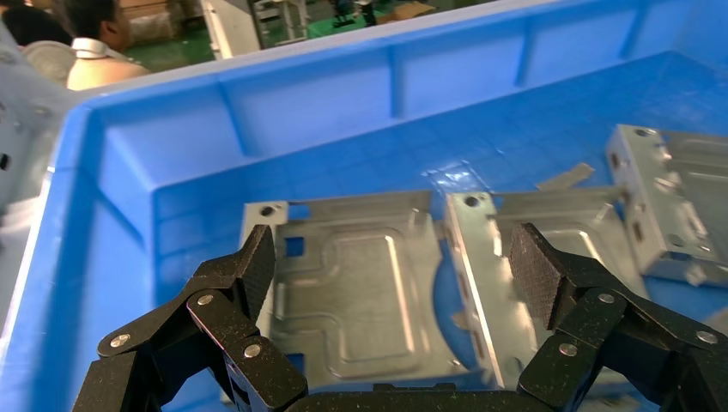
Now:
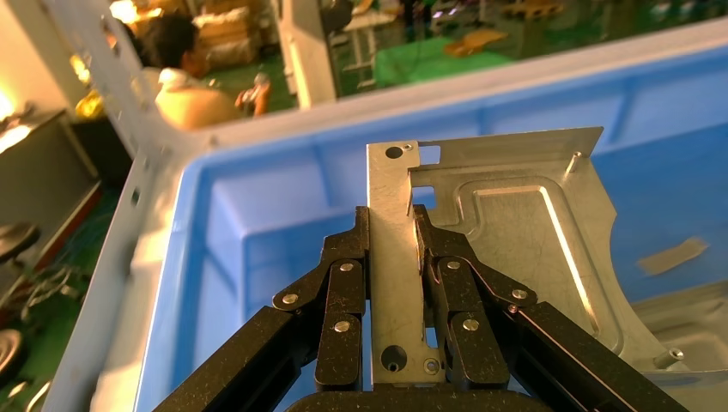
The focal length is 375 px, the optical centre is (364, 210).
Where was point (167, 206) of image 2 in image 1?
[46, 169]
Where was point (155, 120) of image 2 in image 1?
[26, 76]
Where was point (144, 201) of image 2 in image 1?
[17, 166]
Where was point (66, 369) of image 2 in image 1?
out of view
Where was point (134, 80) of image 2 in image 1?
out of view
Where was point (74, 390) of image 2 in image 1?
out of view
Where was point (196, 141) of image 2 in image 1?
[82, 101]
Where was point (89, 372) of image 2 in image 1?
out of view
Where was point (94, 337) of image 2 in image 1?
out of view
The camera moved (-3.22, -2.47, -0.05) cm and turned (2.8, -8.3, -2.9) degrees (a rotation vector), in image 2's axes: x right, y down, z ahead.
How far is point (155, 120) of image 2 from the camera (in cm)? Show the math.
In image 1: (26, 76)
Lens distortion: small
Corrected for the turn = (26, 76) rotated by (-2.8, 8.3, 2.9) degrees = (123, 96)
Disparity in x = 123 - 155 = -32 px
Pixels from centre = 123 - 364 = -241 px
Depth = (focal length * move right - pixels from centre * move ahead) / disparity = (375 * (-3.22) - (-241) * (-0.05)) / (-32) = (-1207.5 - 12.05) / (-32) = -1219.55 / (-32) = 38.1 cm
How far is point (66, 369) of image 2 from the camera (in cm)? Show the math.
In image 1: out of view, so can't triangulate
Depth ≈ 22.2 cm
